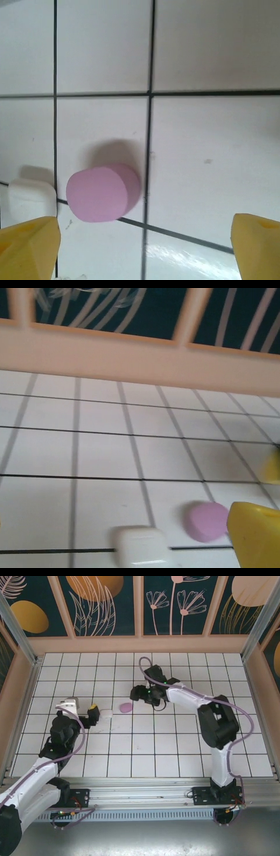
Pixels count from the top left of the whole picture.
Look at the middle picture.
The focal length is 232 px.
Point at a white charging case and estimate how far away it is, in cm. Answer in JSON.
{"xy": [141, 546], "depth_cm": 25.2}
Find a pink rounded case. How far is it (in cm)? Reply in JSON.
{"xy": [207, 520], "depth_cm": 28.6}
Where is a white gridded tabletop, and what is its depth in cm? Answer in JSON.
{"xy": [99, 445], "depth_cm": 38.4}
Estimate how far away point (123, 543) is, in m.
0.252
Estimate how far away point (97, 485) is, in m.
0.323
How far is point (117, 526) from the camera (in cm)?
28.1
